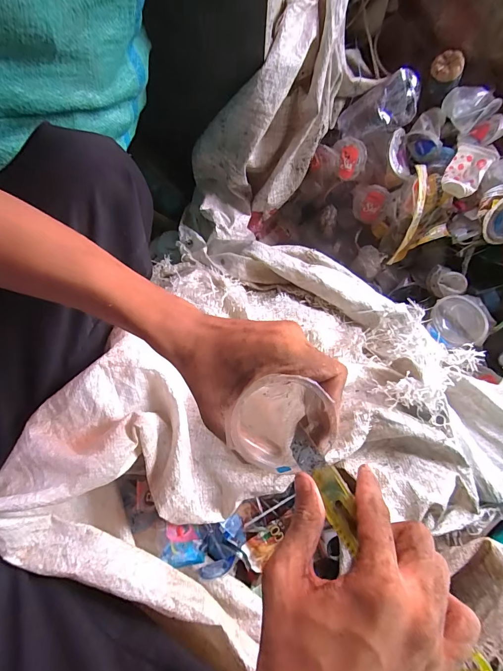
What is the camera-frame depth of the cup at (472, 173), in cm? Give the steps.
Edge pixels: (492, 145), (455, 197)
True size across the line of sight ~ 11.5 cm
Apparent size = sqrt((492 - 455)**2 + (197 - 145)**2) = 64 px
Focal length ~ 340 px
Depth = focal length * true size / apparent size = 340 * 11.5 / 64 = 61.1 cm
